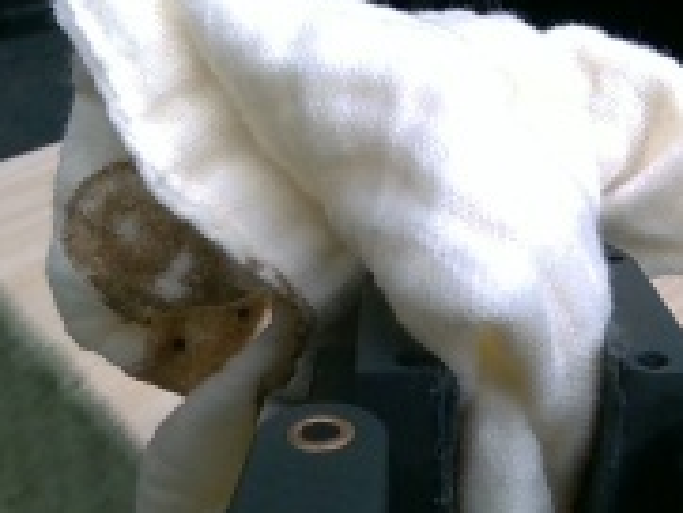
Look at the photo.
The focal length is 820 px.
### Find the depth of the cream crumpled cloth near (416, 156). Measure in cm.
About 8.2 centimeters.

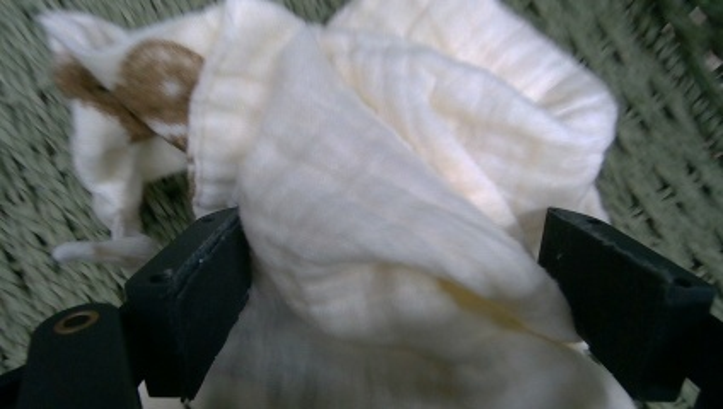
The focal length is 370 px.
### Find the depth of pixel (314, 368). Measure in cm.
About 9.7 centimeters.

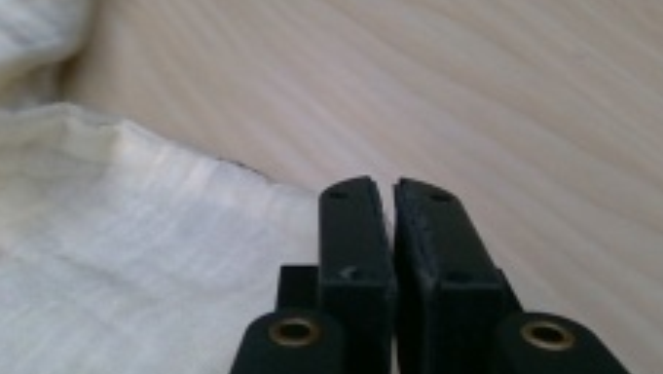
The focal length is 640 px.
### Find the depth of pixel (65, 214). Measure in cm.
About 17.5 centimeters.

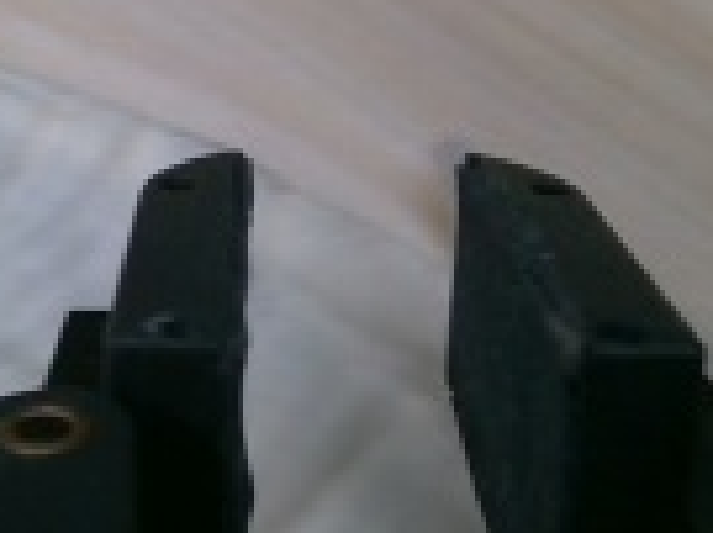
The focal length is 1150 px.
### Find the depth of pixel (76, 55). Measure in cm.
About 15.9 centimeters.

